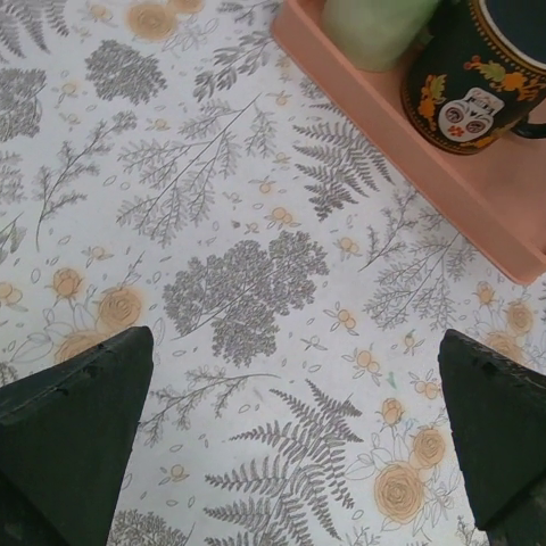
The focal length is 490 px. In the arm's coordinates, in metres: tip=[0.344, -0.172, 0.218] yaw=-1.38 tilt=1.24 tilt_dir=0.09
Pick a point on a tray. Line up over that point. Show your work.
Tray: at (497, 216)
Where the gripper would land: (212, 404)
Gap right in the image ~ 0.224 m
Gap up in the image ~ 0.156 m
Image right, in the arm's axes = (cos(yaw), sin(yaw)) = (cos(-1.38), sin(-1.38)) = (0.190, -0.982)
Image up, in the arm's axes = (-sin(yaw), cos(yaw)) = (0.982, 0.190)
Move = gap right * image right + gap up * image up = 0.224 * (0.190, -0.982) + 0.156 * (0.982, 0.190) = (0.196, -0.190) m
New position = tip + move = (0.344, -0.172) + (0.196, -0.190) = (0.540, -0.362) m
Distance to move = sqrt(0.196**2 + (-0.190)**2) = 0.273 m
Lined up before the move (within 0.02 m)? 0.273 >= 0.02, so no
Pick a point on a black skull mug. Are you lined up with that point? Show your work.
Black skull mug: at (497, 68)
Where the gripper would land: (212, 404)
Gap right in the image ~ 0.177 m
Gap up in the image ~ 0.230 m
Image right, in the arm's axes = (cos(yaw), sin(yaw)) = (cos(-1.38), sin(-1.38)) = (0.190, -0.982)
Image up, in the arm's axes = (-sin(yaw), cos(yaw)) = (0.982, 0.190)
Move = gap right * image right + gap up * image up = 0.177 * (0.190, -0.982) + 0.230 * (0.982, 0.190) = (0.259, -0.130) m
New position = tip + move = (0.344, -0.172) + (0.259, -0.130) = (0.603, -0.302) m
Distance to move = sqrt(0.259**2 + (-0.130)**2) = 0.290 m
Lined up (within 0.02 m)? 0.290 >= 0.02, so no
